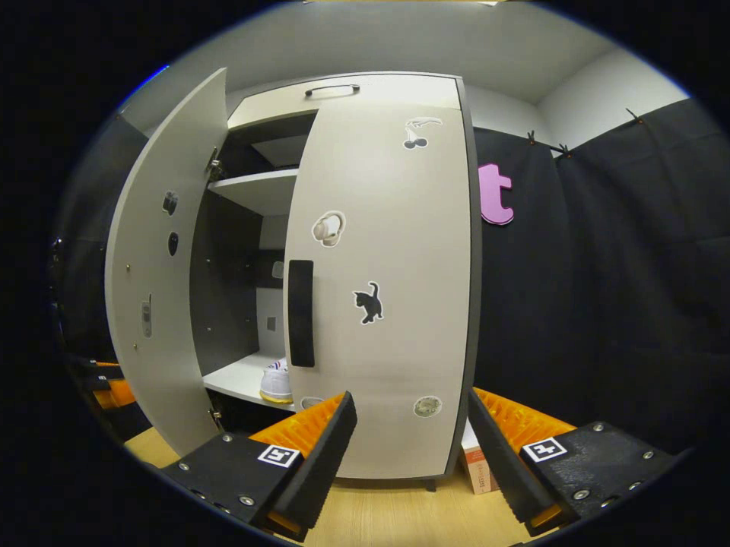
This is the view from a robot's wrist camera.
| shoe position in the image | (276, 382) |
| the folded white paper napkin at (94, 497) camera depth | Folded white paper napkin not visible |
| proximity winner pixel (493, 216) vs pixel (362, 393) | Pixel (362, 393) |
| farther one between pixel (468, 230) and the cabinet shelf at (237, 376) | The cabinet shelf at (237, 376) |
